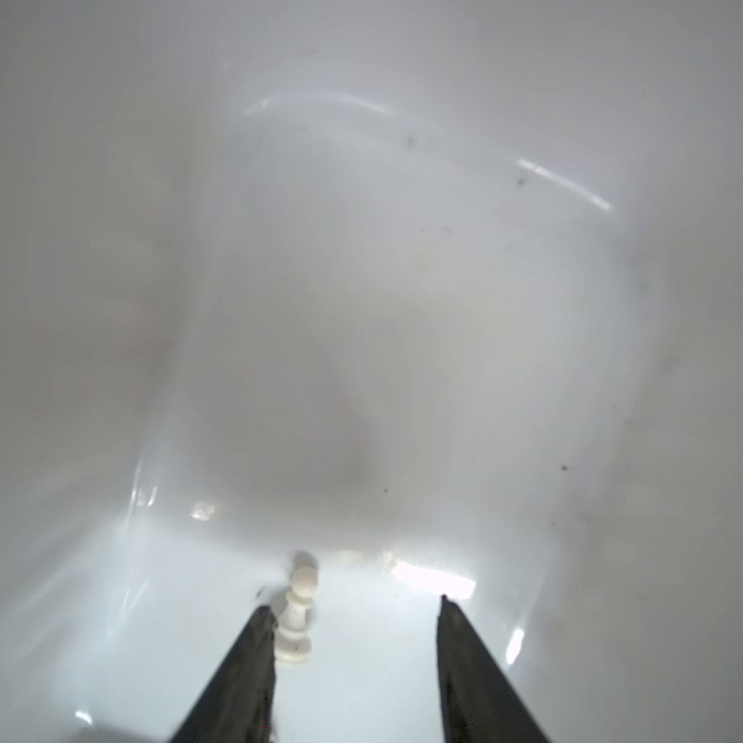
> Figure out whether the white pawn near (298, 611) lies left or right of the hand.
left
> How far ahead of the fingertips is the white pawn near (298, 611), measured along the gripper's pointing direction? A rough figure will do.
~29mm
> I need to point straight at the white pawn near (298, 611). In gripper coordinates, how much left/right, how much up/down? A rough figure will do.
18mm left; 33mm down
